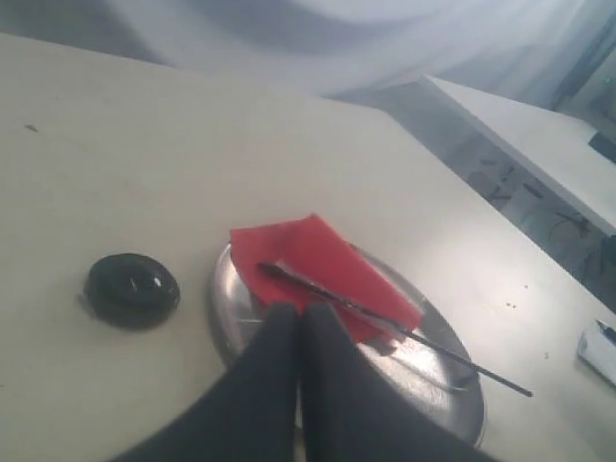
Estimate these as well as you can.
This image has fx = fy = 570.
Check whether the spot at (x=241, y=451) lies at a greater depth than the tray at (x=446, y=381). No
